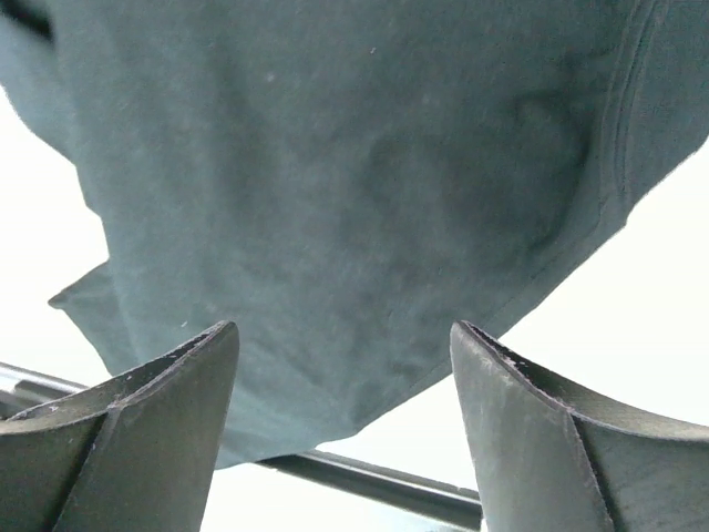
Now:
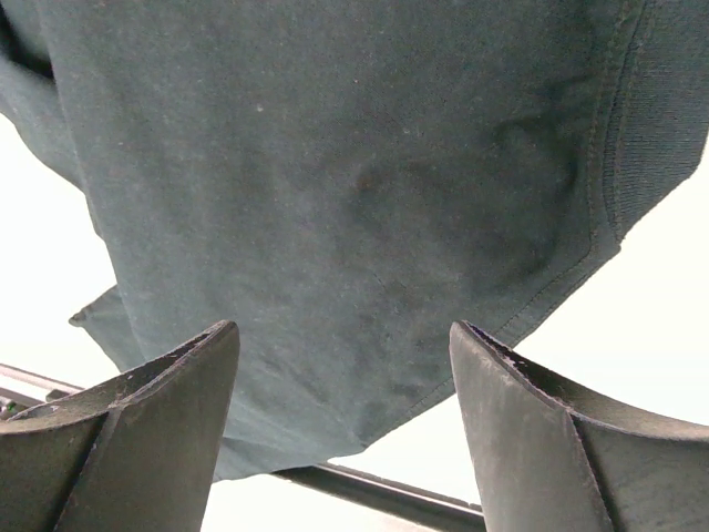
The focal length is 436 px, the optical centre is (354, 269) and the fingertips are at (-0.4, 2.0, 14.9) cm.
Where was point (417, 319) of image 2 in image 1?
[421, 296]
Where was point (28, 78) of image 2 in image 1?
[25, 34]
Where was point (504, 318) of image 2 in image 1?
[508, 295]
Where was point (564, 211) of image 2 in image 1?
[574, 185]
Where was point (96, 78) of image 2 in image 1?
[102, 36]
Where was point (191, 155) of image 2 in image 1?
[196, 124]
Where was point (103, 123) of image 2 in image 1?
[105, 86]
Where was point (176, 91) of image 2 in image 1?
[185, 55]
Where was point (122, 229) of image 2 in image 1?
[117, 201]
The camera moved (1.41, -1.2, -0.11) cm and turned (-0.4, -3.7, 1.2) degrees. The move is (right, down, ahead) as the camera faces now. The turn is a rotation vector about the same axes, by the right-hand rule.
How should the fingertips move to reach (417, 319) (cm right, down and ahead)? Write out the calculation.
Same point in image 1: (421, 296)
Lens distortion: small
With the camera's turn undone = (421, 296) rotated by (0.4, 3.7, -1.2) degrees = (451, 292)
Shift in x = 451 − 417 = 34 px
Pixels from centre = 451 − 354 = 97 px
Depth = (focal length × move right − pixels from centre × move ahead) / shift = (436 × 1.41 − 97 × (-0.11)) / 34 = (614.76 − (-10.67)) / 34 = 625.43 / 34 = 18.4 cm
Right of the camera = (x − centre x) × depth / focal length = (417 − 354) × 18.4 / 436 = 2.7 cm
Down from the camera = (y − centre y) × depth / focal length = (319 − 269) × 18.4 / 436 = 2.1 cm
From the fingertips = (right, down, depth) − fingertips = (2.7, 2.1, 18.4) − (-0.4, 2.0, 14.9) = (3.1, 0.1, 3.5) cm
Between the fingers? no
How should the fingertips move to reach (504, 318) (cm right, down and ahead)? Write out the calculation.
Same point in image 1: (508, 295)
Lens distortion: small
With the camera's turn undone = (508, 295) rotated by (0.4, 3.7, -1.2) degrees = (541, 289)
Shift in x = 541 − 504 = 37 px
Pixels from centre = 541 − 354 = 187 px
Depth = (focal length × move right − pixels from centre × move ahead) / shift = (436 × 1.41 − 187 × (-0.11)) / 37 = (614.76 − (-20.57)) / 37 = 635.33 / 37 = 17.2 cm
Right of the camera = (x − centre x) × depth / focal length = (504 − 354) × 17.2 / 436 = 5.9 cm
Down from the camera = (y − centre y) × depth / focal length = (318 − 269) × 17.2 / 436 = 1.9 cm
From the fingertips = (right, down, depth) − fingertips = (5.9, 1.9, 17.2) − (-0.4, 2.0, 14.9) = (6.3, -0.1, 2.3) cm
Between the fingers? no
